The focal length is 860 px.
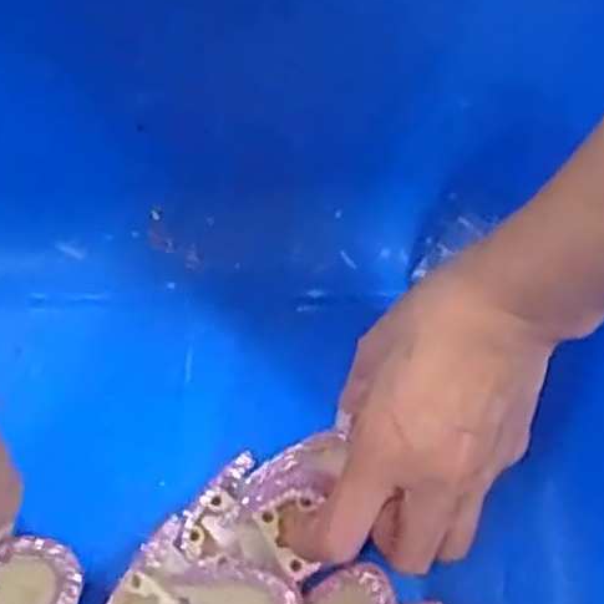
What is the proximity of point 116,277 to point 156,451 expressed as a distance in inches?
3.47

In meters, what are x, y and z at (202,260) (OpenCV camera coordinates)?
(-0.049, -0.021, 0.419)

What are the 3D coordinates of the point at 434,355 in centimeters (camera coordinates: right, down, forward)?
(4.8, 1.9, 31.0)

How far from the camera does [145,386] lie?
1.319 feet

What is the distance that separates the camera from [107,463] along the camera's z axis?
38.9 cm

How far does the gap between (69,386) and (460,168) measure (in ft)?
0.682

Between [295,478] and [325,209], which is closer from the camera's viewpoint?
[295,478]

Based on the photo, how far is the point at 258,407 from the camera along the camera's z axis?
396mm

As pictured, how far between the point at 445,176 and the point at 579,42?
3.38 inches

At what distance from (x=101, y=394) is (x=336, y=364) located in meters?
0.110

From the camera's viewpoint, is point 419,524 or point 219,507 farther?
point 219,507

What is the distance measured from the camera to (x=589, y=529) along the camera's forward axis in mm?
346

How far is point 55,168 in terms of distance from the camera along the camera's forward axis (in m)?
0.395

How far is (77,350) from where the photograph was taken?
409mm

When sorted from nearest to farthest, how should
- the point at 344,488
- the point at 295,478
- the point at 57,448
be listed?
the point at 344,488 < the point at 295,478 < the point at 57,448

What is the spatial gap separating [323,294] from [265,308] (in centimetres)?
2.9

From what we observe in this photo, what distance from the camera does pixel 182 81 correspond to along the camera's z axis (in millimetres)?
376

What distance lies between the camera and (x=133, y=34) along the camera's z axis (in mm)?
360

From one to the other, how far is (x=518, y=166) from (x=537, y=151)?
0.011 metres

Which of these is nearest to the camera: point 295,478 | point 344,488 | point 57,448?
point 344,488

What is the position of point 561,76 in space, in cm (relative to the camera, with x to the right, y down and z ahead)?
(10.8, -9.4, 35.0)

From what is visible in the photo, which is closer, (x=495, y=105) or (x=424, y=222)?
(x=495, y=105)

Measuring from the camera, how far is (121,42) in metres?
0.361
